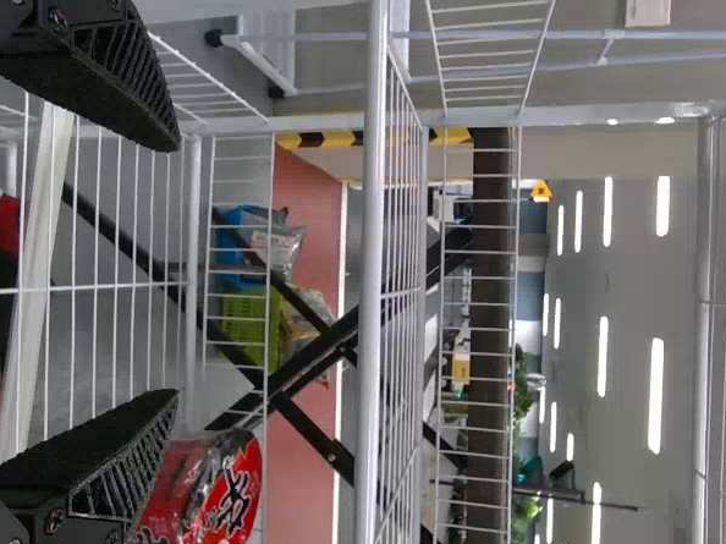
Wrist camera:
- distance camera the surface at x=370, y=322
In centimetres, please. No need to be exact. Digits only.
= 26
- which is deeper the surface at x=626, y=65 or the surface at x=246, y=498
= surface at x=626, y=65
- Okay, the surface at x=483, y=424 versus the surface at x=625, y=23: which one's closer to the camera?
= surface at x=483, y=424
- Which one is farther, camera-wise: the surface at x=158, y=500 or the surface at x=369, y=506?
= surface at x=158, y=500
- Any idea how far the surface at x=370, y=322 is from the surface at x=158, y=500? In centimetres, please. No need to be exact. Digits only.
= 27
